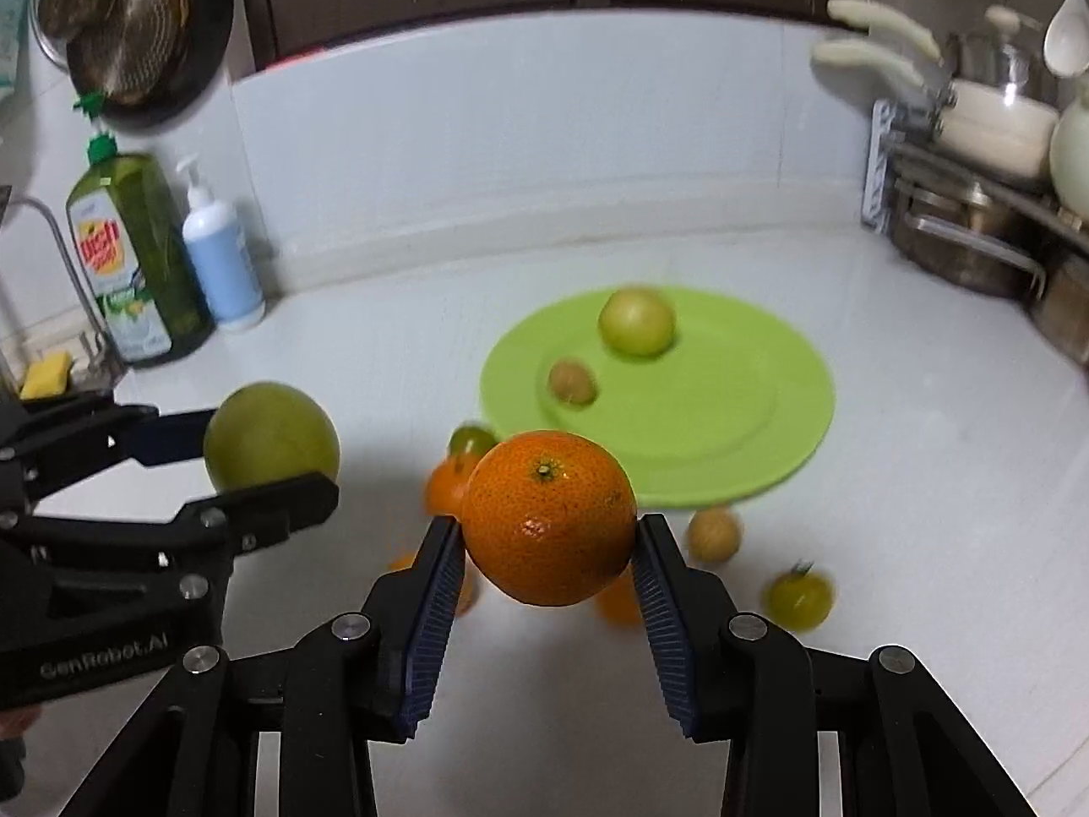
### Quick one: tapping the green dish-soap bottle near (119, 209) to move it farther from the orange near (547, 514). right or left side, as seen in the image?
right

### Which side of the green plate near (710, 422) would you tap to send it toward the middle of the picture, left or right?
right

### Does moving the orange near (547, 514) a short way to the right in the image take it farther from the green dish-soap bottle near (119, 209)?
yes

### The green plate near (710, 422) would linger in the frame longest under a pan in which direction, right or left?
right

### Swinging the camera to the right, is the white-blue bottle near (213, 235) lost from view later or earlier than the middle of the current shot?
earlier

